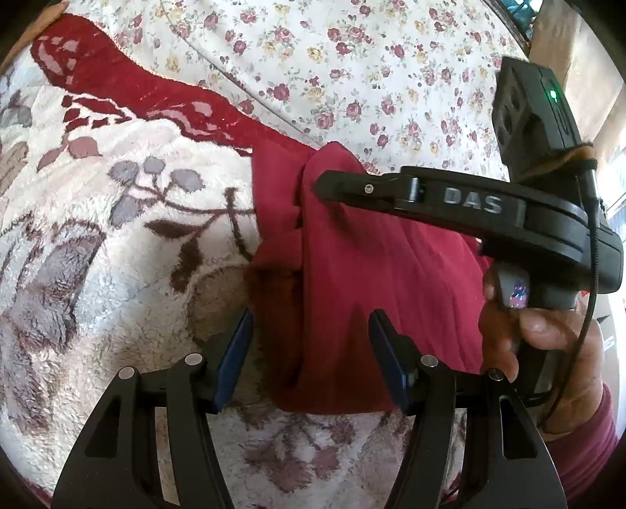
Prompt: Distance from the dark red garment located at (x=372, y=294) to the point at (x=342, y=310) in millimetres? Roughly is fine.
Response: 29 mm.

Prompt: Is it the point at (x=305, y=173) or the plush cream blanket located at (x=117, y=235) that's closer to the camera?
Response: The plush cream blanket located at (x=117, y=235).

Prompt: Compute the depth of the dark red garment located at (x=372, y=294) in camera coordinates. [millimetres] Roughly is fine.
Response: 149 mm.

